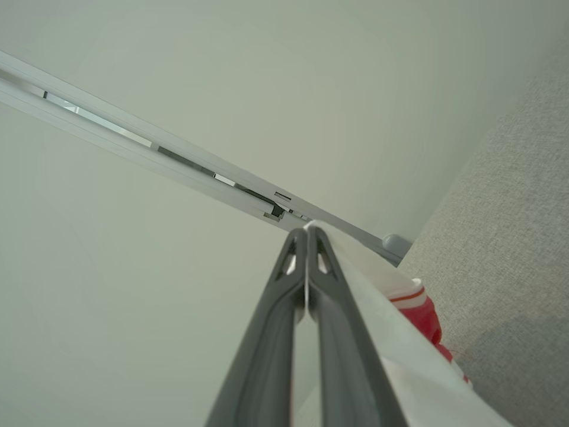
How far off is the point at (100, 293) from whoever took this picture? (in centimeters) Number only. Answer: 62.5
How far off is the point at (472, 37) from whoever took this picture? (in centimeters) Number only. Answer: 48.4
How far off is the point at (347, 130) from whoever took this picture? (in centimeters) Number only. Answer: 53.4
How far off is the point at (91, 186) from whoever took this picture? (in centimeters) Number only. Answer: 55.0
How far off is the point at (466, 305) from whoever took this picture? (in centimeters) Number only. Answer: 20.9
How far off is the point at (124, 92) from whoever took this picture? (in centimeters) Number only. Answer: 49.4
